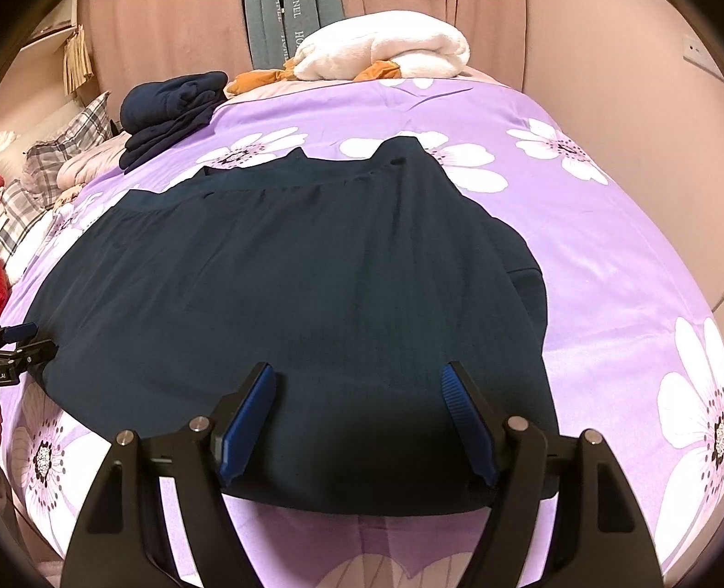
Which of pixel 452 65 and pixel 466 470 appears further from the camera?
pixel 452 65

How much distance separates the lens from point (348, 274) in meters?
0.153

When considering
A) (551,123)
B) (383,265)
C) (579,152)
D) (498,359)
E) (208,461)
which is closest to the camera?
(208,461)

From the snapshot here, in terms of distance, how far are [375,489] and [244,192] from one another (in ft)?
0.893

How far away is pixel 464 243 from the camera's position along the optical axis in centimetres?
15.5

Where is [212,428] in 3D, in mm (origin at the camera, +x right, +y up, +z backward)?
(-44, -40, -68)

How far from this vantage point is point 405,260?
153mm

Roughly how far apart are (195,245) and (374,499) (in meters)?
0.211

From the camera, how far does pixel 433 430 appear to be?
101 millimetres

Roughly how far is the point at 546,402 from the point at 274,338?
129mm

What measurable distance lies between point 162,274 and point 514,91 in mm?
756

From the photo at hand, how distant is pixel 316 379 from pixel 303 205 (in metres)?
0.151

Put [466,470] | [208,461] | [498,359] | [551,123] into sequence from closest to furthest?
[208,461]
[466,470]
[498,359]
[551,123]

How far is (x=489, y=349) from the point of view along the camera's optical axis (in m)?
0.114

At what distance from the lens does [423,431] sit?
102 millimetres

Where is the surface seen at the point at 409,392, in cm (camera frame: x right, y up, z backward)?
(2.0, -4.1, -11.2)

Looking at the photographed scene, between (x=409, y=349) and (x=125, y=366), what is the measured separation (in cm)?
16.4

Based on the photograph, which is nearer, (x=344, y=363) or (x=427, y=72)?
(x=344, y=363)

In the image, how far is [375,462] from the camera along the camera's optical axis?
0.096 metres

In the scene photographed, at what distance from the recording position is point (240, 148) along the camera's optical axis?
16.90 inches

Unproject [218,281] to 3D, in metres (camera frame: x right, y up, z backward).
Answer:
(-0.089, 0.008, -0.160)

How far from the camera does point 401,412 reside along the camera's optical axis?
107 millimetres

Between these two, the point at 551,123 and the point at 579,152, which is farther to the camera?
the point at 551,123
